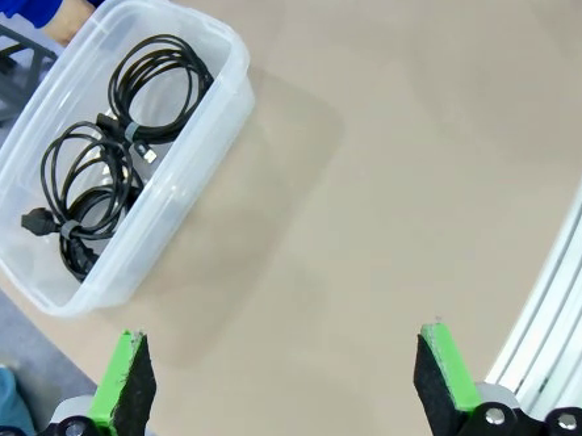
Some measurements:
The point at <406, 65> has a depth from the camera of 0.51 m.
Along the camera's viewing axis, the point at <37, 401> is 1.52 m out.
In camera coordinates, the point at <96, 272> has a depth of 0.41 m.
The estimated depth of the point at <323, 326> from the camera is 0.47 m.
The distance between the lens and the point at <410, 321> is 0.45 m.
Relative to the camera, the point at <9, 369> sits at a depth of 1.57 m.
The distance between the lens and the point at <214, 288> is 0.50 m.
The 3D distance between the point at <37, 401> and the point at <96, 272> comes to 1.49 m.
